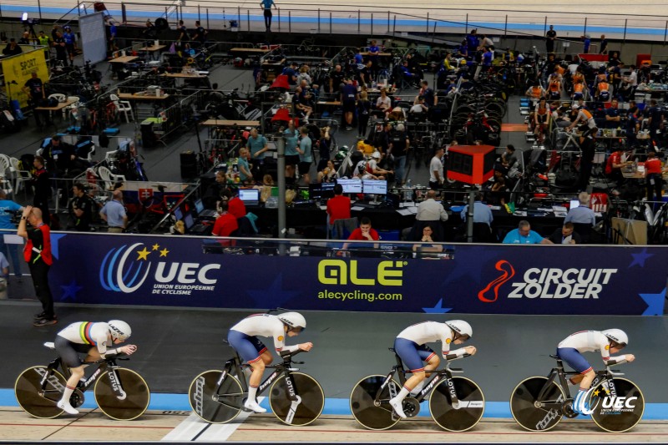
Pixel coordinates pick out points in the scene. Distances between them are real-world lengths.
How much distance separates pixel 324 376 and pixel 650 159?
10.7 meters

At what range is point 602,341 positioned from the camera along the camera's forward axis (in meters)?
9.62

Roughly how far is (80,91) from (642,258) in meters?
20.7

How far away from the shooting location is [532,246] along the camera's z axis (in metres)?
13.4

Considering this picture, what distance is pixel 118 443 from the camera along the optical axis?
8680 millimetres

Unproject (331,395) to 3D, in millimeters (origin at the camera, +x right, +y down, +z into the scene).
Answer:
(-27, 2272, 11336)

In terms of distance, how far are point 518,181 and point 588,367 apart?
9.37 m

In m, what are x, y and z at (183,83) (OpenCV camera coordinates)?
(-5.52, -5.11, 31.58)

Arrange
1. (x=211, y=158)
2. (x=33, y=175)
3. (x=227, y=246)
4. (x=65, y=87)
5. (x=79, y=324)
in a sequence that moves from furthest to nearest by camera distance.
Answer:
(x=65, y=87), (x=211, y=158), (x=33, y=175), (x=227, y=246), (x=79, y=324)

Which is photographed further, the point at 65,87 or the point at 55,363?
the point at 65,87

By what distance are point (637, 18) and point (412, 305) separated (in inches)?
1381

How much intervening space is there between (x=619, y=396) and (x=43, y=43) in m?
31.8

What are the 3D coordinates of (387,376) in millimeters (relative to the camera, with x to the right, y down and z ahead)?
(615, 1765, 9852)

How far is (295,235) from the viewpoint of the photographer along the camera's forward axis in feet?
55.0

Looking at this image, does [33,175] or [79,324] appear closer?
[79,324]

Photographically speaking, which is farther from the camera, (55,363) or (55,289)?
(55,289)

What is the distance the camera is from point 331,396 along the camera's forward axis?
1127 centimetres

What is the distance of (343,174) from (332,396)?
900 centimetres

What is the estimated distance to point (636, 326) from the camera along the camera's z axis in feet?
43.9

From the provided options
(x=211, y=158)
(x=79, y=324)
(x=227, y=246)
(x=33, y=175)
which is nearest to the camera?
(x=79, y=324)

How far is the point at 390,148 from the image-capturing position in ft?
67.9

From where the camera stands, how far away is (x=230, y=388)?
9961 millimetres

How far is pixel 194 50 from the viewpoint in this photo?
117 ft
